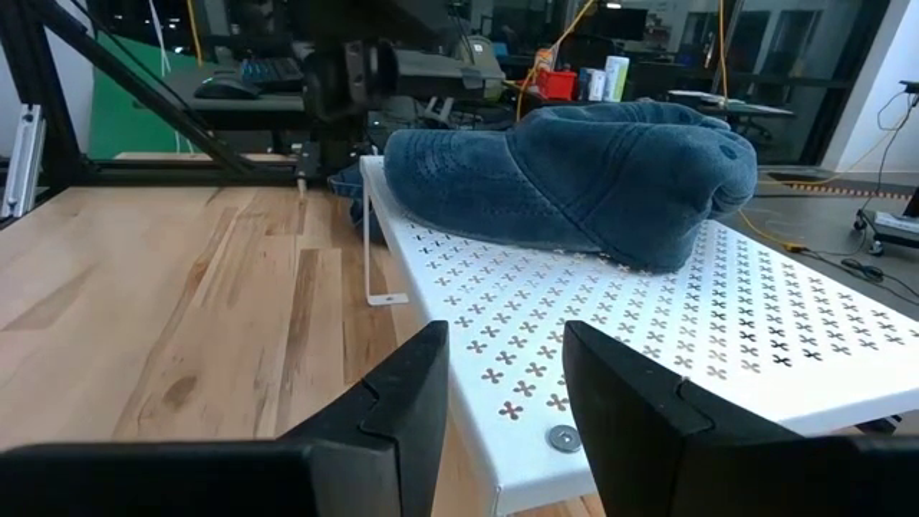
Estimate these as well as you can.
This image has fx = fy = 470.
The remaining forward travel before the fingers are even with the hat is 5.8 in.
Relative to the gripper, the hat is on the right.
Measured in the wrist cam image, the hat's vertical distance from the end effector's aim line is 0.4 in up.
